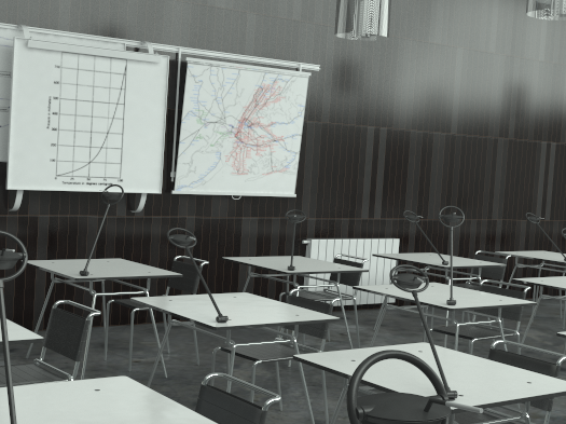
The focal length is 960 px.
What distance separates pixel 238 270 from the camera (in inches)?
329

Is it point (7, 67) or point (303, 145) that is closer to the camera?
point (7, 67)

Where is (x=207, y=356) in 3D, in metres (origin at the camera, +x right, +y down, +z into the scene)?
(-0.52, 1.01, 6.76)

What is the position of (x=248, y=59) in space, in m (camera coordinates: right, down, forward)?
(-0.29, -1.30, 8.20)

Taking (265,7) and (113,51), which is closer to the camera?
(113,51)

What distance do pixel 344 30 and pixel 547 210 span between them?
5.14m

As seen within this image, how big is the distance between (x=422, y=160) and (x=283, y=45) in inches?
76.3

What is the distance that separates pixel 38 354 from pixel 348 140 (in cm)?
357

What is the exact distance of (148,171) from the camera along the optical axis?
755 cm

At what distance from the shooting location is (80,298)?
7.59 m

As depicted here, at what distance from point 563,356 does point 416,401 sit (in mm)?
2802

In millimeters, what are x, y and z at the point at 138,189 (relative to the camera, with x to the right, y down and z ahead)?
(-1109, -176, 7519)

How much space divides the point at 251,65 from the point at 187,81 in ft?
2.40

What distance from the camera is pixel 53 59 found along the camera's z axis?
279 inches

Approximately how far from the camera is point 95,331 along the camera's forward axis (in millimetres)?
7509

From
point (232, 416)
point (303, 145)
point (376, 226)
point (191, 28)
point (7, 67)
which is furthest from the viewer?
point (376, 226)

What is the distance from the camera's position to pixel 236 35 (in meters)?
8.14

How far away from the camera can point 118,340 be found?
721 centimetres

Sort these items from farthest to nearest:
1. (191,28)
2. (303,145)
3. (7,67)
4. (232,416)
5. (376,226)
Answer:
(376,226) > (303,145) > (191,28) > (7,67) > (232,416)

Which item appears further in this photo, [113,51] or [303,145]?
[303,145]

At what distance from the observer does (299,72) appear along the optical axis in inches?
327

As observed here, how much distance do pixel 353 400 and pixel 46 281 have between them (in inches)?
260

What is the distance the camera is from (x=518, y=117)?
33.1 ft
